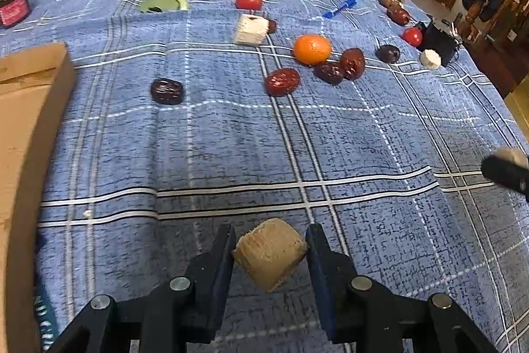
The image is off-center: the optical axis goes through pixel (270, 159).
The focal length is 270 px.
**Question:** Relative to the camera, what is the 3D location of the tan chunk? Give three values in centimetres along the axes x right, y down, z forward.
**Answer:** [0.0, 3.5, 9.7]

